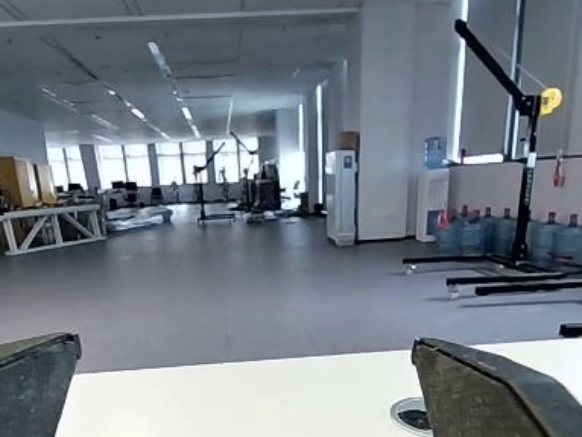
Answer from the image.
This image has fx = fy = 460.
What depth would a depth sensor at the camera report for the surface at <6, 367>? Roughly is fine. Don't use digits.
sixty-seven millimetres
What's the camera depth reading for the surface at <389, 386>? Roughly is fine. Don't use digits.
three hundred seventy-eight millimetres
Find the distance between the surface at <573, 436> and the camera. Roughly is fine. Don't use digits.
fifty-seven millimetres
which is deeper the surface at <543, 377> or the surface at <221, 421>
the surface at <221, 421>
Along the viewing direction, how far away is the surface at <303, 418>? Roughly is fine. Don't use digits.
three hundred twenty-eight millimetres
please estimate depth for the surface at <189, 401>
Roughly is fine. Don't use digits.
three hundred fifty-six millimetres
